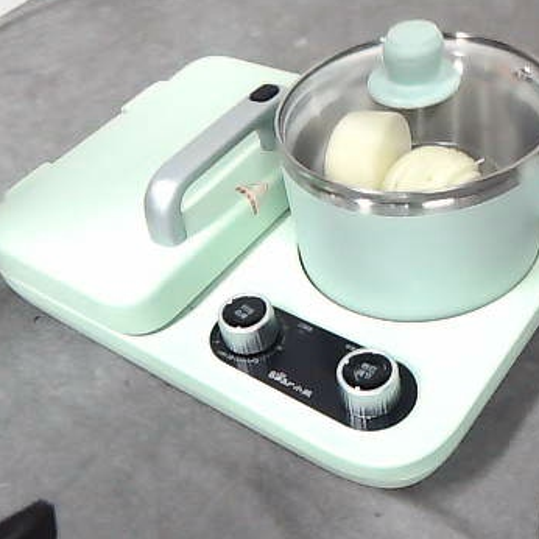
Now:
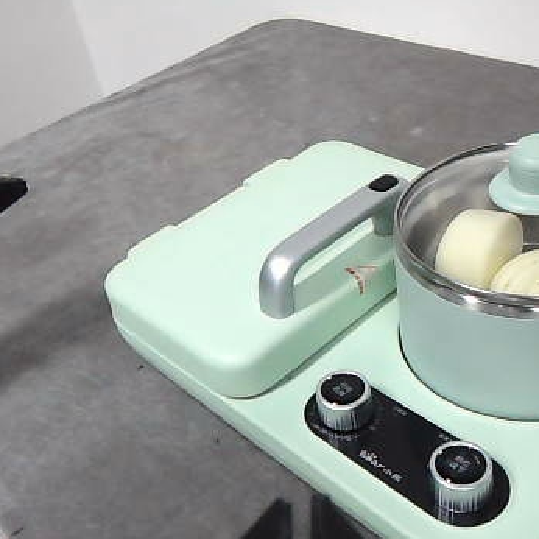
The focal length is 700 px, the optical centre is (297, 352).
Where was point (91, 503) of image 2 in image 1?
[0, 463]
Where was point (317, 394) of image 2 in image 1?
[219, 321]
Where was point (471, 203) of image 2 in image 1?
[354, 105]
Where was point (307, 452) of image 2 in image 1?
[217, 381]
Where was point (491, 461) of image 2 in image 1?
[396, 364]
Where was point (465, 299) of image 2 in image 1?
[357, 204]
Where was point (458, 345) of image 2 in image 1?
[354, 251]
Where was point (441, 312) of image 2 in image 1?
[335, 220]
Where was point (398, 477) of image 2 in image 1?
[308, 392]
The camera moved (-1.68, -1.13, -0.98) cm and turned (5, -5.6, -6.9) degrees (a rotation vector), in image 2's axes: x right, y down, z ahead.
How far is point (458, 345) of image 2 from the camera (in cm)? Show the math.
Same point in image 1: (354, 251)
Lens distortion: small
With the camera's turn undone = (354, 251) rotated by (-5, 5.6, 6.9) degrees = (431, 323)
Disparity in x = 431 - 458 = -27 px
Pixels from centre = 431 - 297 = 134 px
Depth = (focal length * move right - pixels from centre * move ahead) / disparity = (700 * (-1.68) - 134 * (-0.98)) / (-27) = (-1176 - (-131.32)) / (-27) = -1044.68 / (-27) = 38.7 cm
